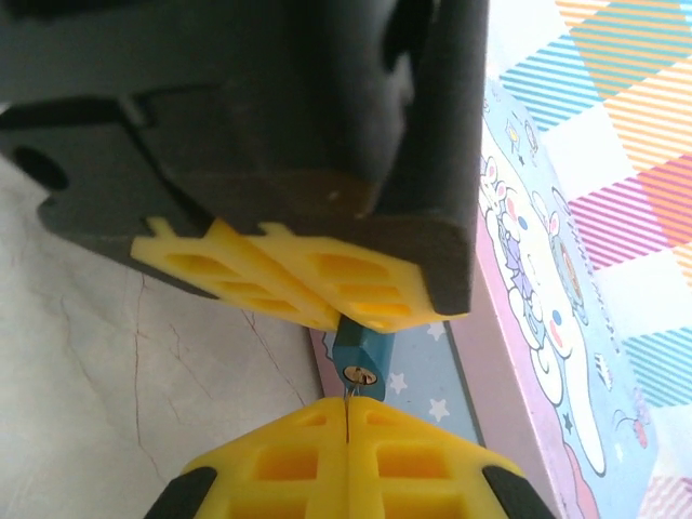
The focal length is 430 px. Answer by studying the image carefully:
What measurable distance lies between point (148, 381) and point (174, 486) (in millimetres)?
67

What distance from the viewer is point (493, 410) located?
11.5 centimetres

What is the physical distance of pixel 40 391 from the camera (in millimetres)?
102

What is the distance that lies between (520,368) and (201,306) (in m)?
0.098

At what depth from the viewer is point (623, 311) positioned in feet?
1.611

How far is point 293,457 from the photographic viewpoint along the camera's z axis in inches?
2.85

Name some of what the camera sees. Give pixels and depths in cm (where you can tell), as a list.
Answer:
- thin key (348,396)
- padlock (362,348): 9.2 cm

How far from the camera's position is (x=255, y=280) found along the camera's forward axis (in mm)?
64

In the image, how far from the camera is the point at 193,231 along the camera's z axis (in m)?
0.049

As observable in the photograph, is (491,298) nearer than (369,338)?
No

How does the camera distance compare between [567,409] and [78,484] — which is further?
[567,409]

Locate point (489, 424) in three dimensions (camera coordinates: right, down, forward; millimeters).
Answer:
(41, 45, 115)

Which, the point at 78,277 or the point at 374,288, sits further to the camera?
the point at 78,277

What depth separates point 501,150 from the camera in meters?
0.164

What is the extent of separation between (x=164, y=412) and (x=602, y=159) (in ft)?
1.686

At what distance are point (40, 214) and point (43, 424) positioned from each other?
7.3 centimetres

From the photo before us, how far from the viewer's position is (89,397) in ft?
0.356

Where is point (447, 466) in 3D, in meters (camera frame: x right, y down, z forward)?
(0.016, 0.032, 0.065)
